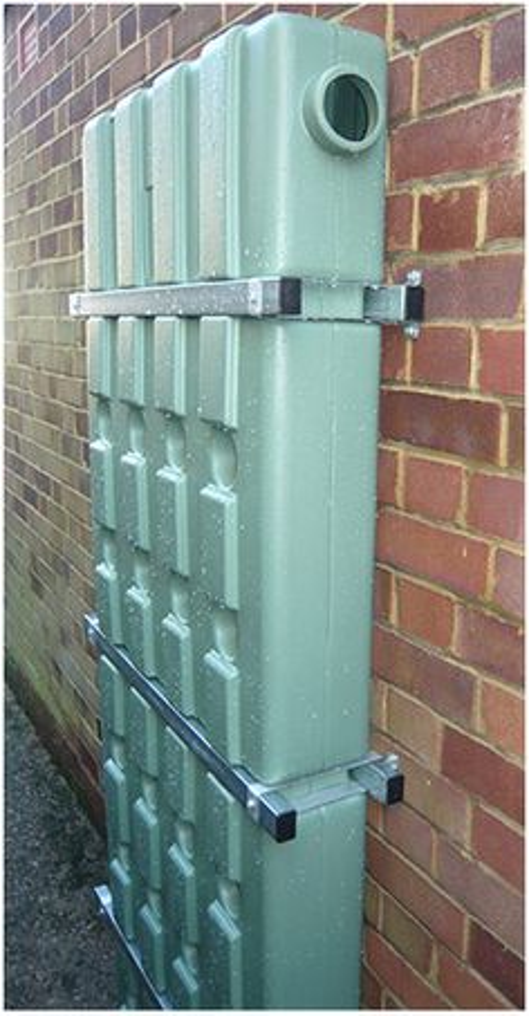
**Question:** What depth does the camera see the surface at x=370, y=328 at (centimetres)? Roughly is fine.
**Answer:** around 167 cm

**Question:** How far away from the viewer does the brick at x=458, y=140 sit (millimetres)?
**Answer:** around 1549 mm

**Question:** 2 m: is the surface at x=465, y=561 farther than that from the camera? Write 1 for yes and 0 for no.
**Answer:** 0

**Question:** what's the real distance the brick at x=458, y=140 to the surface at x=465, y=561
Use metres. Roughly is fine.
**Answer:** around 0.47 m

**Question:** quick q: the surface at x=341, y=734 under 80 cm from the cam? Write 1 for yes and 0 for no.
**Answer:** 0

